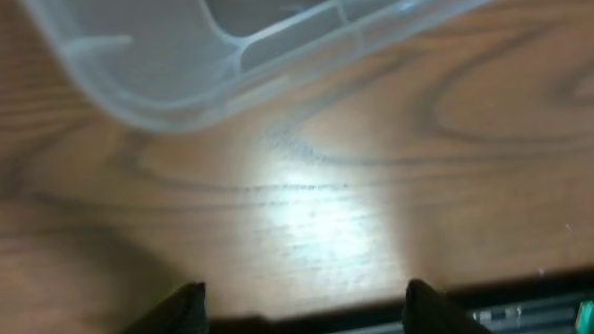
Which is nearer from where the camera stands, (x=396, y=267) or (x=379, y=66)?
(x=379, y=66)

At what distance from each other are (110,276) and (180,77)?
173 mm

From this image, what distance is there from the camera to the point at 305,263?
0.275 m

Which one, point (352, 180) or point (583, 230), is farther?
point (583, 230)

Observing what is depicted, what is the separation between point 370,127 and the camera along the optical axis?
0.774 feet

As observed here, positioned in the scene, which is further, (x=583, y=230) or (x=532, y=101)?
(x=583, y=230)

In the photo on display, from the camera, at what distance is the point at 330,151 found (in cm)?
24.1

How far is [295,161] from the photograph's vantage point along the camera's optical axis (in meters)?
0.243

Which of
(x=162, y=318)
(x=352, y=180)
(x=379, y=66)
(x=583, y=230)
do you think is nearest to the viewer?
(x=162, y=318)

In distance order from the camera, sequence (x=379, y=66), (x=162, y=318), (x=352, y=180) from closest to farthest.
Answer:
(x=162, y=318) → (x=379, y=66) → (x=352, y=180)

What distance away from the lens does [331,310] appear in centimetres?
29.4

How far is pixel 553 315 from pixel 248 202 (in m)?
0.269

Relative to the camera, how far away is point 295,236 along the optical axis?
0.266 metres

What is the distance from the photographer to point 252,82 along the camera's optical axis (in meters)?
0.223

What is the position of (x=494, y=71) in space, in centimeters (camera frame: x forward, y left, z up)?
(22.5, -12.9, 6.3)

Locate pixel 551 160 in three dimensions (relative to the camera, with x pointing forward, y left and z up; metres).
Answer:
(0.249, -0.186, 0.005)

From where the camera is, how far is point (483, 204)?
26.1 cm

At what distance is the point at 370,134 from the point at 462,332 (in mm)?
184

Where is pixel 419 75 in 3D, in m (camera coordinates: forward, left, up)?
(0.224, -0.079, 0.059)

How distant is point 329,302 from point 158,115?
0.663ft

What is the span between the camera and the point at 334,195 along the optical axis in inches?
9.99

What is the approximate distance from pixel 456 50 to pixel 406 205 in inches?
4.42

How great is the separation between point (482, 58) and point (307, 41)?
11.4 cm
